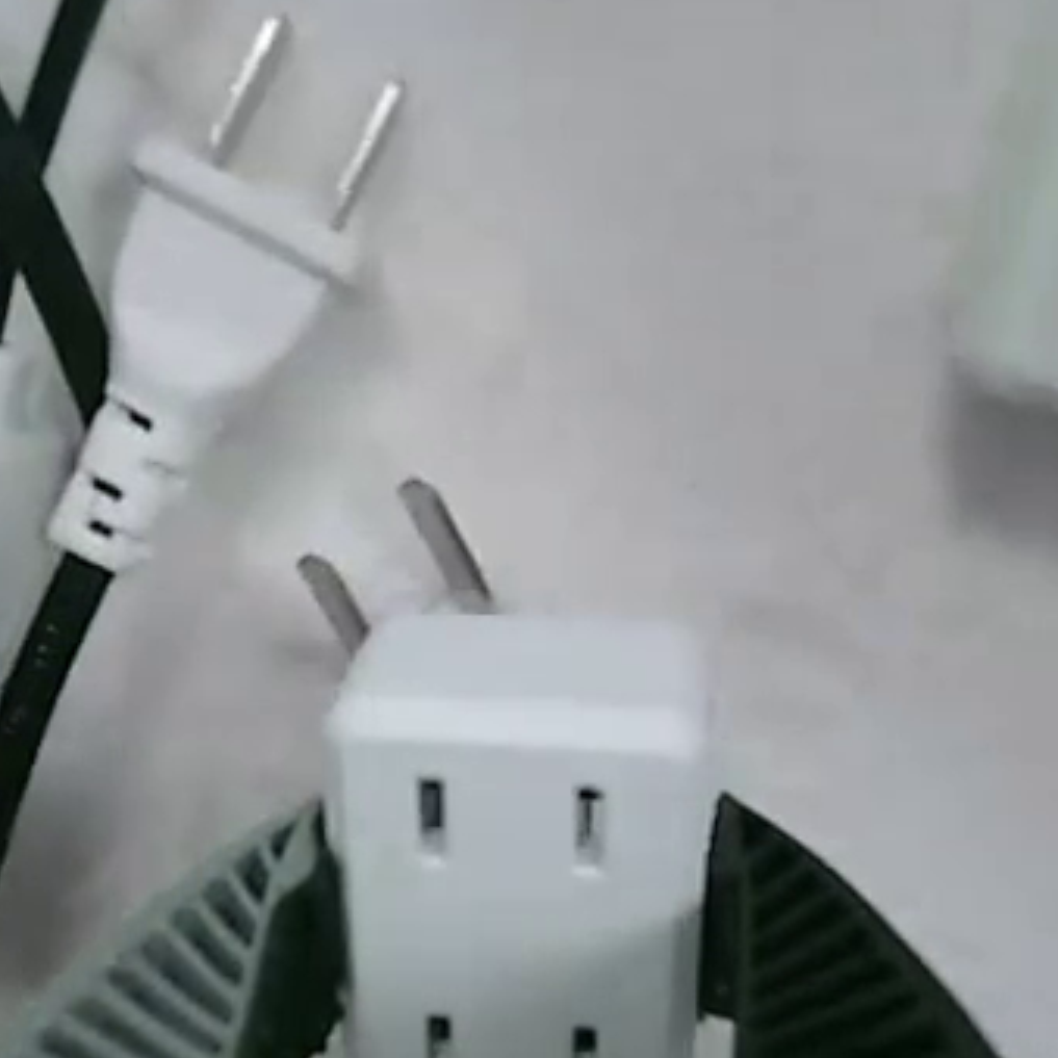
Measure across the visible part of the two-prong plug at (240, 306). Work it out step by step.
Physical span ≈ 1.7 cm
Opposite edges: (117, 275), (311, 324)
Apparent span = √((311 - 117)² + (324 - 275)²) = 200 px
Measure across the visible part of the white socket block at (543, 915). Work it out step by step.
Physical span ≈ 2.8 cm
Opposite edges: (347, 915), (700, 915)
Apparent span = 700 - 347 = 353 px
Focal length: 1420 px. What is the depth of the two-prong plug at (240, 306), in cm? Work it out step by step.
Depth = focal length · physical span / apparent span = 1420 · 1.7 / 200 = 12.1 cm
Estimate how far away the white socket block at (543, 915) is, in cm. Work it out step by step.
Depth = focal length · physical span / apparent span = 1420 · 2.8 / 353 = 11.3 cm
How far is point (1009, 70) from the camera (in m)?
0.12
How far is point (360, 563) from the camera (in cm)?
13.4
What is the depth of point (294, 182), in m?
0.12
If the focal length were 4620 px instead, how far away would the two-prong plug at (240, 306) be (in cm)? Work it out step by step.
Depth = focal length · physical span / apparent span = 4620 · 1.7 / 200 = 39.3 cm
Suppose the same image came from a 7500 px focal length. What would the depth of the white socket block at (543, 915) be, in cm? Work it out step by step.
Depth = focal length · physical span / apparent span = 7500 · 2.8 / 353 = 59.5 cm
